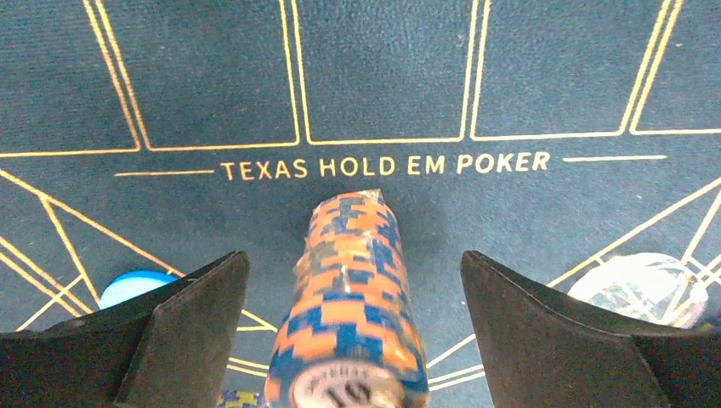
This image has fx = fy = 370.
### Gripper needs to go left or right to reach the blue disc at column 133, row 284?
Left, that's it.

